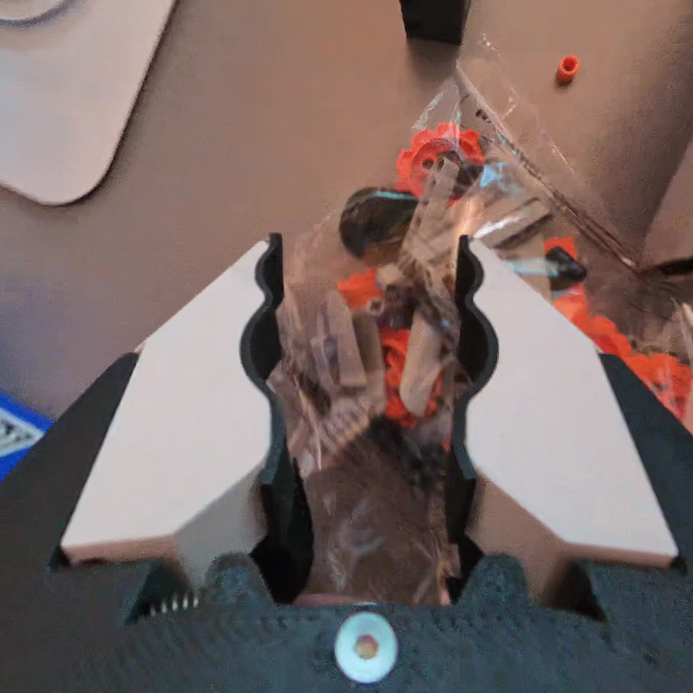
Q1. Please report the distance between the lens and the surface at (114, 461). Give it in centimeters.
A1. 7.6cm.

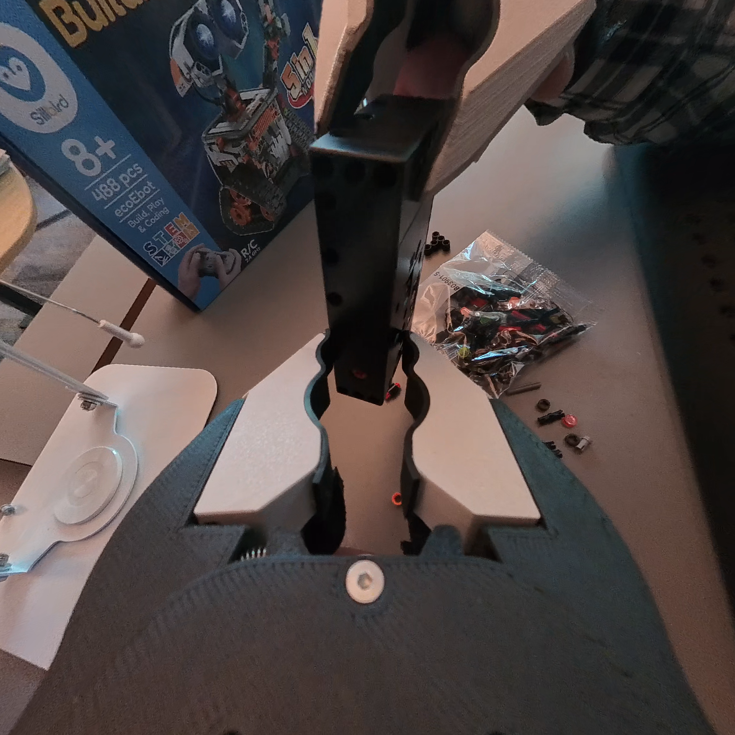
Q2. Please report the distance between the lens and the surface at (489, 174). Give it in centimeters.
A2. 33.5cm.

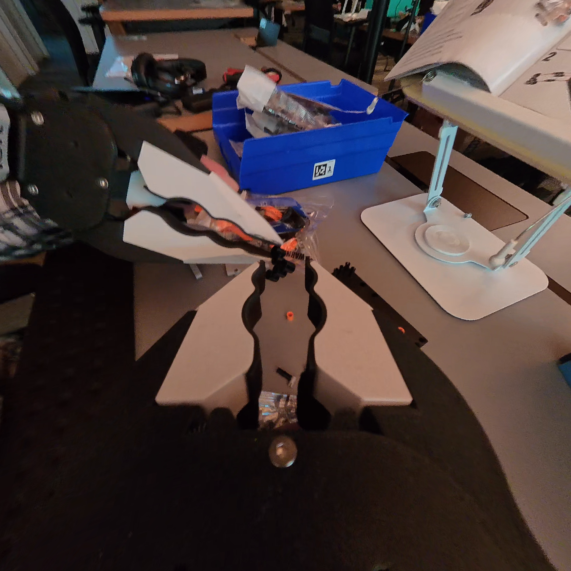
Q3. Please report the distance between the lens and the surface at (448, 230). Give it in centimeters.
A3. 35.9cm.

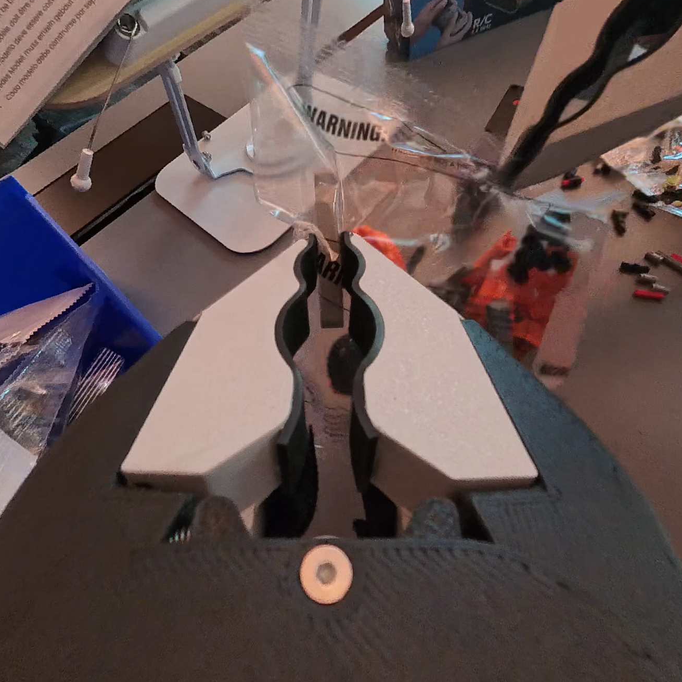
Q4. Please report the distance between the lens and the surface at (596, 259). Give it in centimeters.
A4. 17.2cm.

